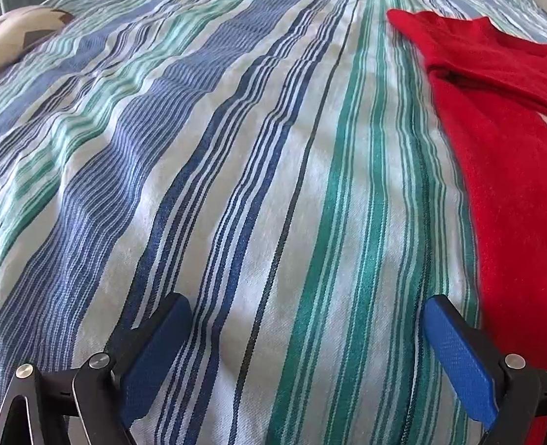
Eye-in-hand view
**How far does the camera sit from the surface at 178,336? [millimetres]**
roughly 99 mm

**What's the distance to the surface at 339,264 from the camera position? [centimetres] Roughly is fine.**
roughly 12 cm

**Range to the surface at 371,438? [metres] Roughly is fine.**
roughly 0.08 m

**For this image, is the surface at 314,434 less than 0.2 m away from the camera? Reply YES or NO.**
YES

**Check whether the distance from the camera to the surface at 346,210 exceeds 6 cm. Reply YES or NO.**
YES

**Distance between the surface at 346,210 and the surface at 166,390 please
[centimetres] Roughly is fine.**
roughly 11 cm

